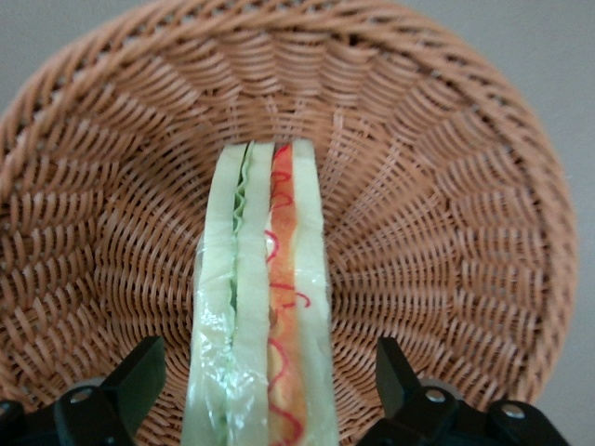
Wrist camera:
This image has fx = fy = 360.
Would the point at column 511, row 271 be more than 8.1 centimetres from the camera in this shot? (yes/no)

yes

So how far is the basket at pixel column 437, row 232 from the sandwich at pixel column 265, row 307? Measure in cm. No need to be exact. Write numbers in words.

thirteen centimetres

Which object has the greater depth, the sandwich at pixel column 265, row 307 or the point at column 421, row 255?

the point at column 421, row 255

I want to know how far the basket at pixel column 437, row 232 is from the camera. Measure in cm. No need to be exact. Write numbers in words.

twenty-one centimetres

ok so the point at column 257, row 383 and the point at column 460, row 33, which one is further away from the camera in this shot

the point at column 460, row 33

I wonder if the point at column 328, row 380 is further away from the camera than the point at column 393, row 285. (yes/no)

no

Please tell me the depth of the point at column 470, row 378 as seen from the camera. Measure in cm. No need to be exact. Write numbers in words.

twenty-one centimetres

